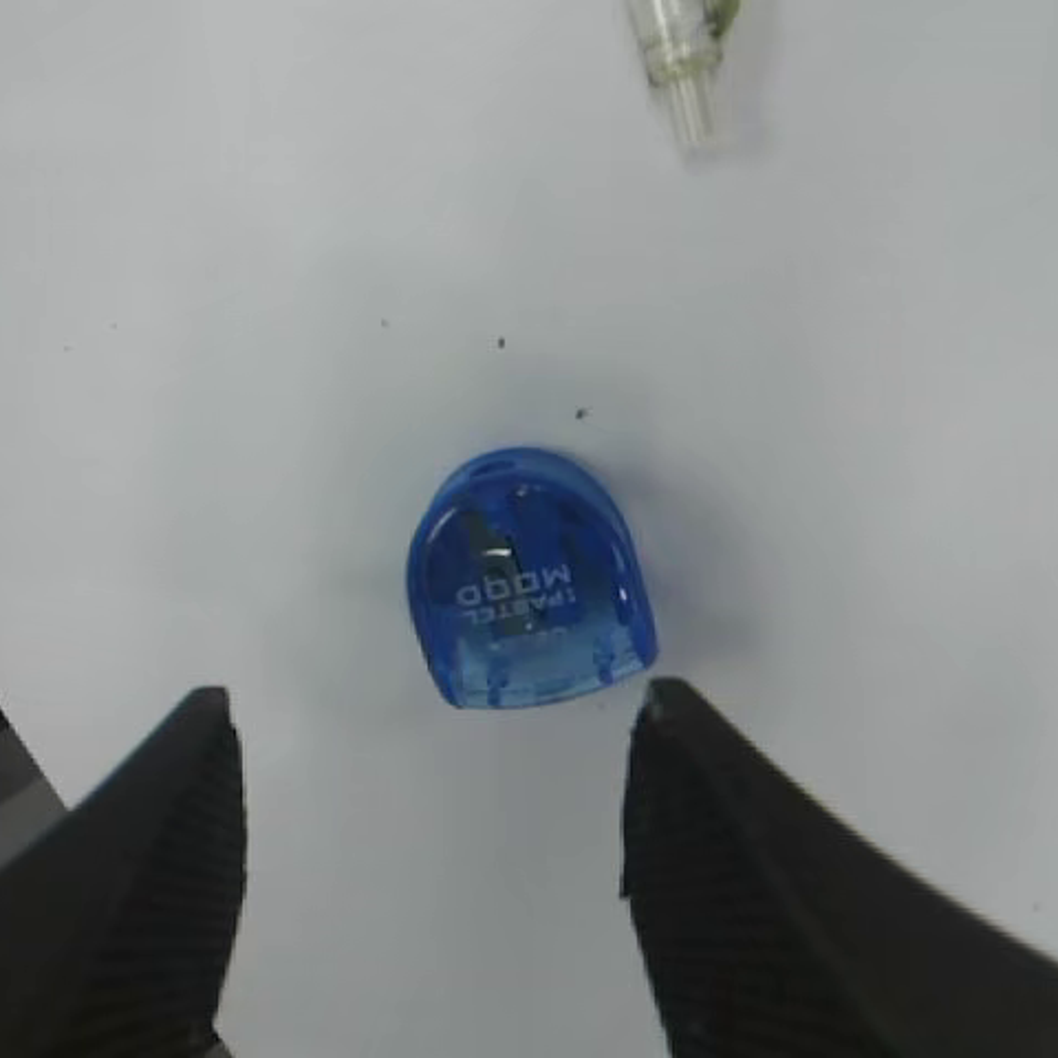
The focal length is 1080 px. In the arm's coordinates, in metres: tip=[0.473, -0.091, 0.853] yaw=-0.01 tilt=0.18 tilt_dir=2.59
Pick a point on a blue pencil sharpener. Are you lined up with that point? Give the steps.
Blue pencil sharpener: at (530, 607)
Where the gripper would land: (471, 552)
Gap right in the picture ≈ 0.009 m
Gap up in the picture ≈ -0.009 m
Picture right, in the arm's axes = (cos(yaw), sin(yaw)) = (cos(-0.01), sin(-0.01)) = (1.000, -0.010)
Picture up, in the arm's axes = (-sin(yaw), cos(yaw)) = (0.010, 1.000)
Move = gap right × picture right + gap up × picture up = 0.009 × (1.000, -0.010) + (-0.009) × (0.010, 1.000) = (0.009, -0.009) m
New position = tip + move = (0.473, -0.091) + (0.009, -0.009) = (0.482, -0.100) m
Length of the move = √(0.009² + (-0.009)²) = 0.013 m
Lined up (within 0.02 m)? 0.013 < 0.02, so yes
